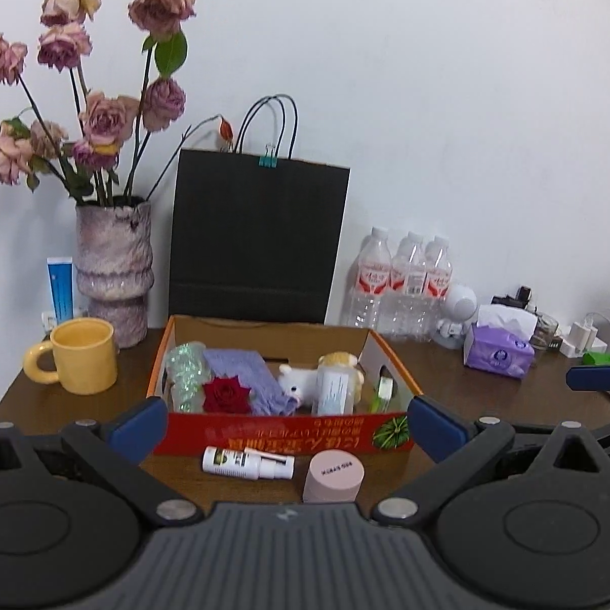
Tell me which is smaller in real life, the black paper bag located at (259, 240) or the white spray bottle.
white spray bottle
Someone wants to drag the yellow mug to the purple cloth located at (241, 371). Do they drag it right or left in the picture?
right
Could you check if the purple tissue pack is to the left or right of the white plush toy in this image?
right
